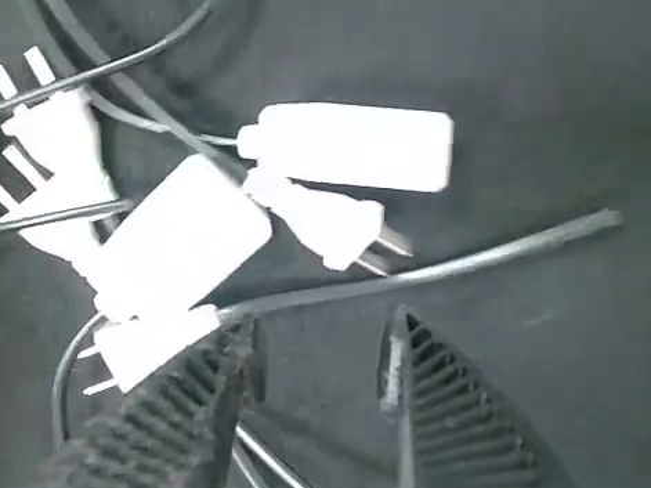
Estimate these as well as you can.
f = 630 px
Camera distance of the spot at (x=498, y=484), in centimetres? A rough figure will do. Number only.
9
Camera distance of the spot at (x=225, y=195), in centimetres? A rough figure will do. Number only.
17
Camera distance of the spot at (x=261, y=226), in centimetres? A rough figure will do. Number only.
18
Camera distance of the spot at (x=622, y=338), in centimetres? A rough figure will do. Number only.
20
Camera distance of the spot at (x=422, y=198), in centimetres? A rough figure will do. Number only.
19
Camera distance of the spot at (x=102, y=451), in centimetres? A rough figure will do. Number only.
9
